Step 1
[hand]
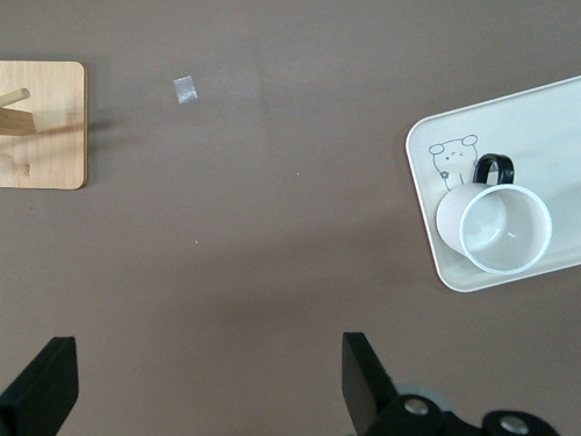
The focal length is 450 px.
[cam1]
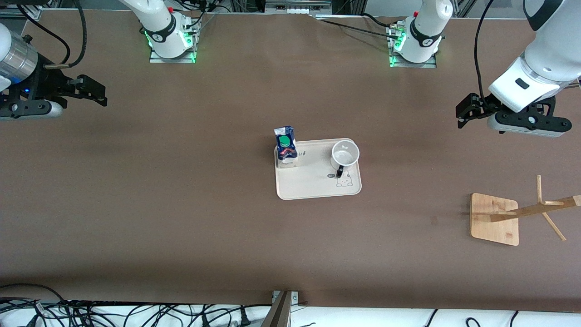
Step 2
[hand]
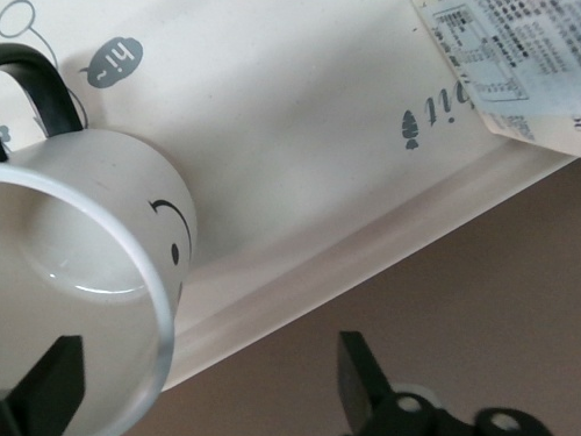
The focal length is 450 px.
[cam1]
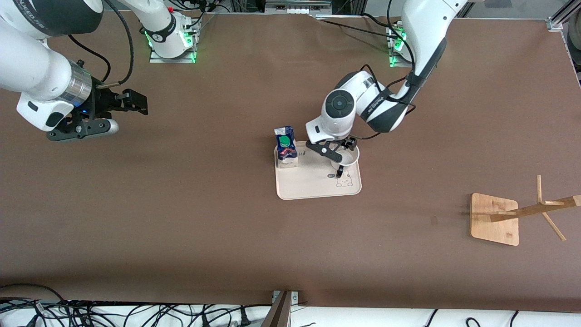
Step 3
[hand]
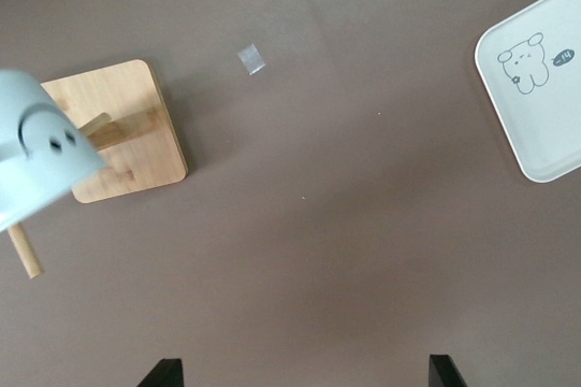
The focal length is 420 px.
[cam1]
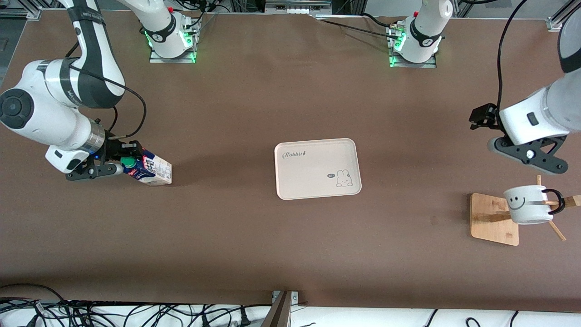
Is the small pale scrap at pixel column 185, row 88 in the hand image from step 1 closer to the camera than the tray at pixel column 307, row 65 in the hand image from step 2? no
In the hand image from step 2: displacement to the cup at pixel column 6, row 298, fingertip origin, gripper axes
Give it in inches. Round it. left by 3 inches; up by 0 inches; forward by 1 inch
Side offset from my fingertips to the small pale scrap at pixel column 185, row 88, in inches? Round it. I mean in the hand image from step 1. left by 2 inches
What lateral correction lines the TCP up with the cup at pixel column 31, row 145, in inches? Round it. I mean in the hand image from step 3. left by 8 inches
